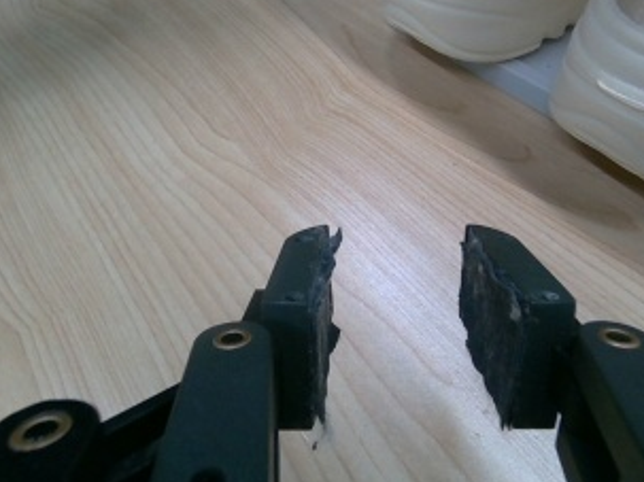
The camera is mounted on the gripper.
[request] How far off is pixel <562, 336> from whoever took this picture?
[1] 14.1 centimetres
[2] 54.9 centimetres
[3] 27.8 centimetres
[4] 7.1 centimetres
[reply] 4
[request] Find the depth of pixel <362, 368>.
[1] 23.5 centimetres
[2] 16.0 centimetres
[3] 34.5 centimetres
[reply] 2
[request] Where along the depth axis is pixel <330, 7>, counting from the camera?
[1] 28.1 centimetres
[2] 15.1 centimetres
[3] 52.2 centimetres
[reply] 1
